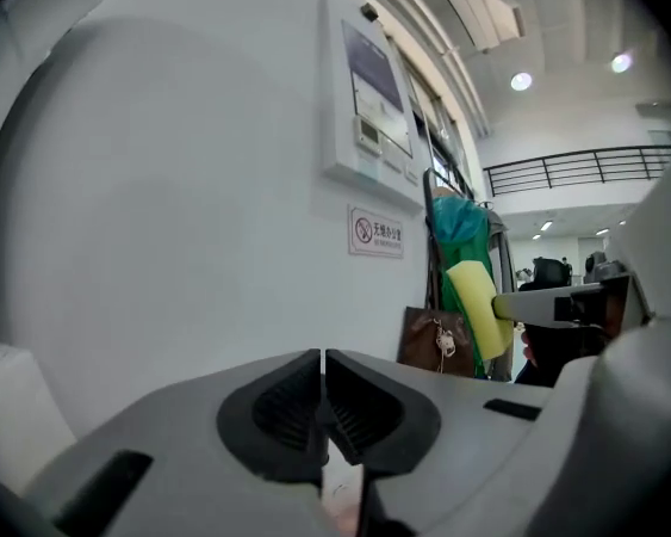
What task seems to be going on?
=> A robot arm seems to be holding up a yellow sponge-like block, perhaps to move it or hand it over.
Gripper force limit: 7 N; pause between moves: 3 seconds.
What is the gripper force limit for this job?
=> The gripper force limit is 7 N.
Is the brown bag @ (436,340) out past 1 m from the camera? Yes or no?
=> No
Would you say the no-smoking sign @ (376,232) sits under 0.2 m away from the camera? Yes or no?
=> No
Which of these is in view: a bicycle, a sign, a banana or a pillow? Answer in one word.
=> Sign
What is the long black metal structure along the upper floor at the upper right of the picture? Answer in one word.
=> Railing
